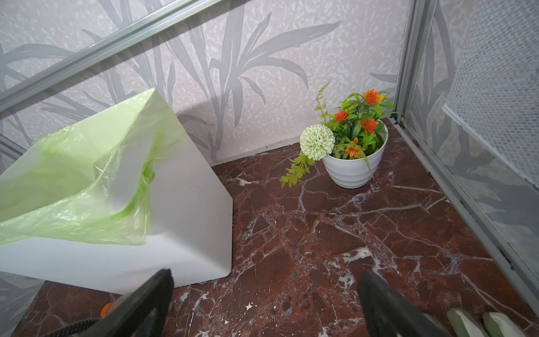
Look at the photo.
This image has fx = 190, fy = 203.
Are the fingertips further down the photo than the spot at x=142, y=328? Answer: no
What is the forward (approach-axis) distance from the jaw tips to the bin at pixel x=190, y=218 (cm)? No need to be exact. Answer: 19 cm
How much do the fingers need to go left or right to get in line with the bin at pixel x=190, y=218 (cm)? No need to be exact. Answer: 12 cm left
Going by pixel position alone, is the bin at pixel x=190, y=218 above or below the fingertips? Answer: above
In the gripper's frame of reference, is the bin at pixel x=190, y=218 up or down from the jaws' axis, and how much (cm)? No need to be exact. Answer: 12 cm down
